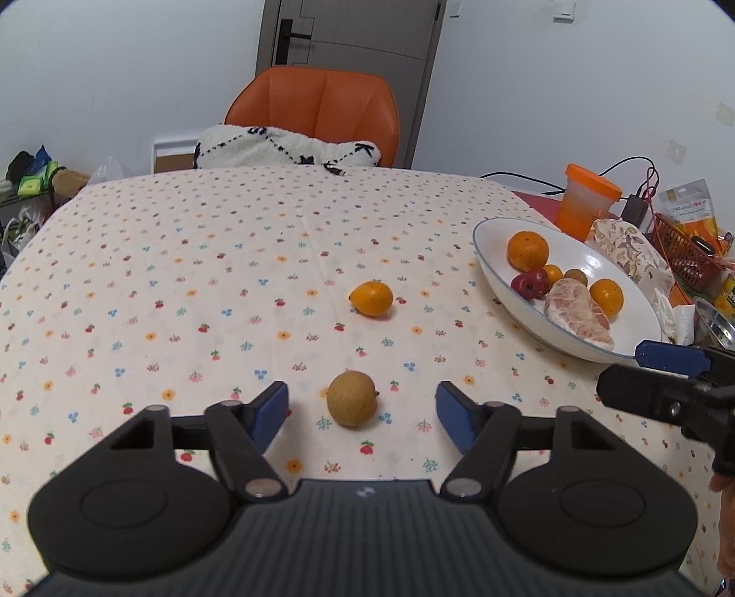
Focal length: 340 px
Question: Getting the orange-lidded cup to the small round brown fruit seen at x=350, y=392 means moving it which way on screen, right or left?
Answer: left

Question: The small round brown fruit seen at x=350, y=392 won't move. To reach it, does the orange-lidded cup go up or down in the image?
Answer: down

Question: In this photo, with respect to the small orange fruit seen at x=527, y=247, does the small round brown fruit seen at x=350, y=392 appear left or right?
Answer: left

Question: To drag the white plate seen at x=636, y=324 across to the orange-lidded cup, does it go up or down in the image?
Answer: up

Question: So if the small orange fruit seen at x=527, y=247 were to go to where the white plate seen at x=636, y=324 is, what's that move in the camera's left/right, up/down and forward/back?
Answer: right: 10.9 centimeters, down: 7.3 centimeters, back: 4.3 centimeters

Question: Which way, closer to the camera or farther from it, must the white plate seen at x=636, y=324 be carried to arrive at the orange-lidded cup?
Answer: farther

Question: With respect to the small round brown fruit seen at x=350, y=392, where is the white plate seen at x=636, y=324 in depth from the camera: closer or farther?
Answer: farther

